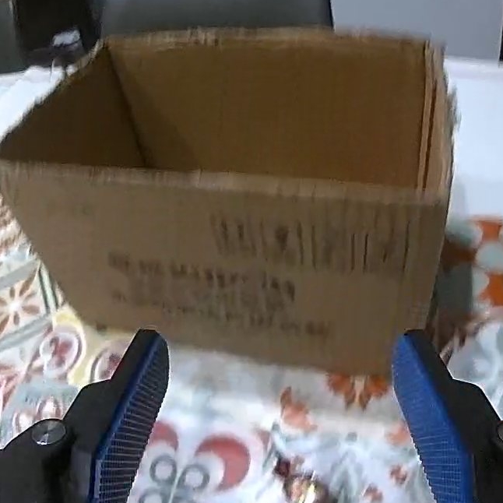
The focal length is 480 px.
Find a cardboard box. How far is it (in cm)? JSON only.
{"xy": [249, 195], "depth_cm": 18.2}
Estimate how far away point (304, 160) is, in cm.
34.6
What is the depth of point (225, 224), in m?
0.198
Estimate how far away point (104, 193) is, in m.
0.205
